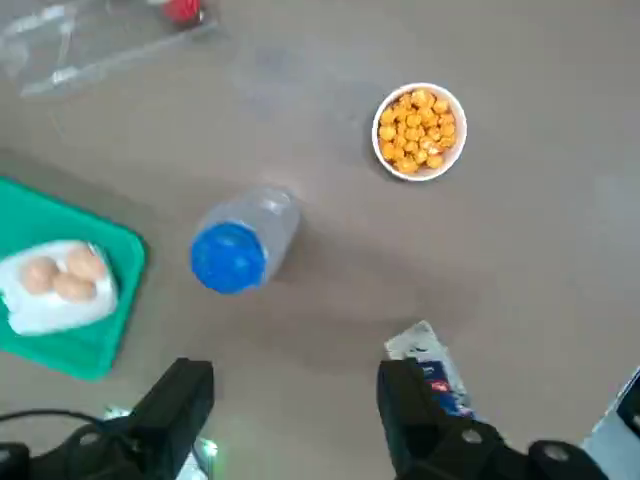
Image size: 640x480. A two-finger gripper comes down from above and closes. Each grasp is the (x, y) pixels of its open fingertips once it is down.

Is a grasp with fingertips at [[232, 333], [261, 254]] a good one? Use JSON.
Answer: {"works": false, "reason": "finger_hits_object"}

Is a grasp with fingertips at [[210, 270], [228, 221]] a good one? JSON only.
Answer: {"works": false, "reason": "too_narrow"}

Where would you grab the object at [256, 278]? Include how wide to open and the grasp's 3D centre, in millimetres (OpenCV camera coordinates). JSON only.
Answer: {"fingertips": [[202, 215], [275, 281]], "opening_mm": 90, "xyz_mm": [-78, 4, 359]}

